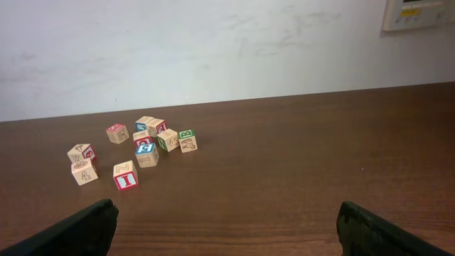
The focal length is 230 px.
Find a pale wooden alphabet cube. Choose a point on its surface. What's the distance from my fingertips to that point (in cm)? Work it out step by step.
Where the fingertips would meet: pixel (225, 212), depth: about 9.5 cm
Pale wooden alphabet cube: pixel (168, 139), depth: about 43.5 cm
Ahead = object depth - fingertip depth = 43.5 - 9.5 = 34.0 cm
Right of the fingertips: about -10.8 cm
Down from the fingertips: about -1.1 cm
Straight-line distance = sqrt(ahead^2 + right^2 + down^2) = sqrt(34.0^2 + (-10.8)^2 + (-1.1)^2) = 35.7 cm
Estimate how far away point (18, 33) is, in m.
0.562
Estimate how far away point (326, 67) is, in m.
0.578
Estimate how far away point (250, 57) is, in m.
0.571
